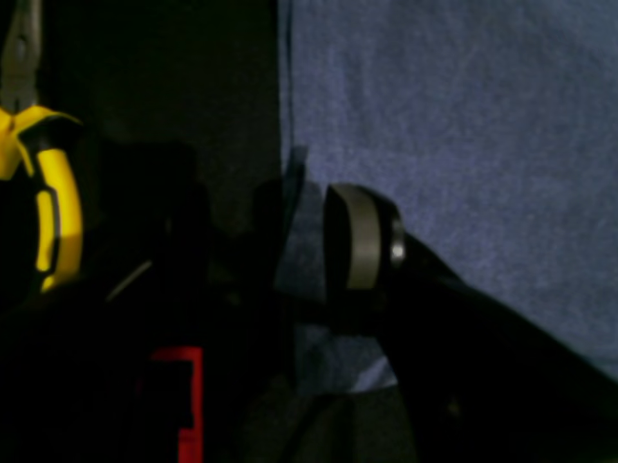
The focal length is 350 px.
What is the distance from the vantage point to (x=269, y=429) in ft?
0.470

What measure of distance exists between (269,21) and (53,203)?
0.401ft

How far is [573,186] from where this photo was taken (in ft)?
0.501

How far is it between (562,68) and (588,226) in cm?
6.7

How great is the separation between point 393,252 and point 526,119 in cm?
11.2

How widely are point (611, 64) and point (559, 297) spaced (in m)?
0.100

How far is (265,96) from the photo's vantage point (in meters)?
0.154

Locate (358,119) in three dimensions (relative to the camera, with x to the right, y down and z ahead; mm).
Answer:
(21, -48, 153)

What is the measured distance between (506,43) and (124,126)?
171 mm

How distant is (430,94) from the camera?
0.509 ft

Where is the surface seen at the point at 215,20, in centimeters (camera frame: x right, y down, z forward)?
(-4.3, -9.7, 15.7)

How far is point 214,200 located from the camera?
15.0 centimetres

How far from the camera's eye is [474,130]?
0.154m

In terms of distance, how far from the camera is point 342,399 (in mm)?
144

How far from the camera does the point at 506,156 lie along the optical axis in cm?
15.4

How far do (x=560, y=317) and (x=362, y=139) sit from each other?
10.7 centimetres

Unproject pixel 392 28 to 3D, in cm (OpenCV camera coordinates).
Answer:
(3.6, -8.9, 15.7)

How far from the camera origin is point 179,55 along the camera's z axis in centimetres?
15.5
